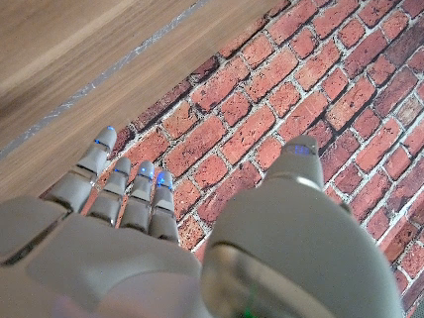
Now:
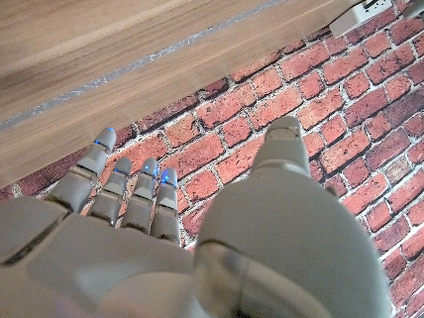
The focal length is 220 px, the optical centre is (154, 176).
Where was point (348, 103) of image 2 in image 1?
[345, 53]
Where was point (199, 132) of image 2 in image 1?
[197, 117]
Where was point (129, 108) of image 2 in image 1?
[122, 109]
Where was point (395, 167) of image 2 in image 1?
[406, 109]
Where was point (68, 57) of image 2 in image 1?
[51, 70]
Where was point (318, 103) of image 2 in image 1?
[314, 60]
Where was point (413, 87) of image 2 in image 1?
[411, 21]
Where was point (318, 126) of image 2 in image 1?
[318, 84]
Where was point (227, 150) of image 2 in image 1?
[229, 129]
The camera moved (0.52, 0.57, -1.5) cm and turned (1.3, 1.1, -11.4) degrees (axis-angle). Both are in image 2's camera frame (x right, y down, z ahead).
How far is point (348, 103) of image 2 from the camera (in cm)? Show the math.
Match in image 1: (345, 53)
Lens distortion: small, but non-square pixels can throw off triangulation
Estimated depth ≈ 66.2 cm
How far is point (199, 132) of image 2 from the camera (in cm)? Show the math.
Match in image 1: (197, 117)
Lens distortion: small, but non-square pixels can throw off triangulation
Estimated depth ≈ 57.0 cm
